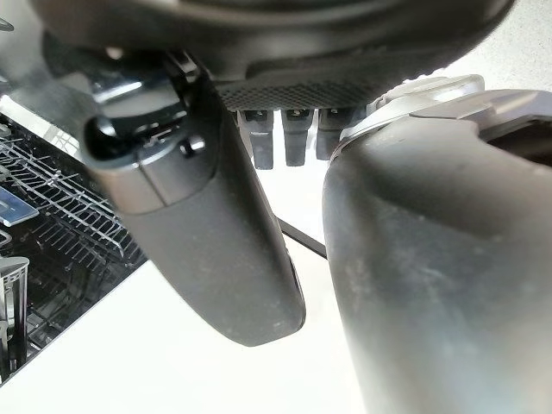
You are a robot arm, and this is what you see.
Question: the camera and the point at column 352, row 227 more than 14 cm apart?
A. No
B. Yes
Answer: A.

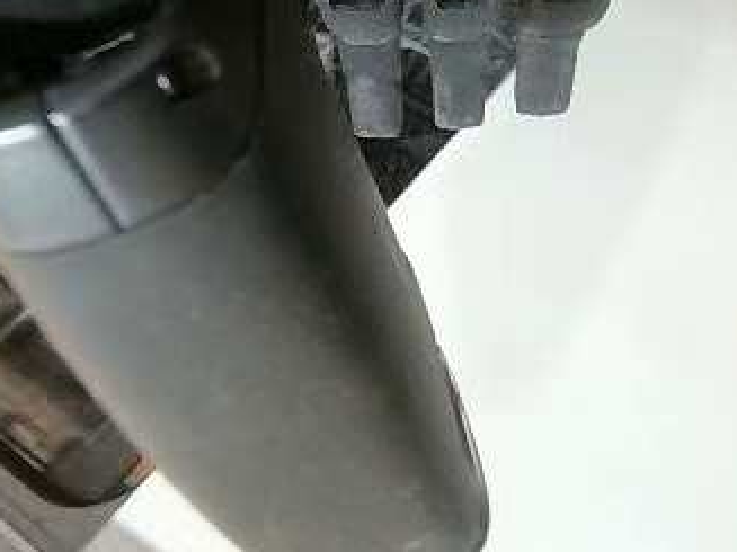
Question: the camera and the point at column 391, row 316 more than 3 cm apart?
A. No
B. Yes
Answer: B.

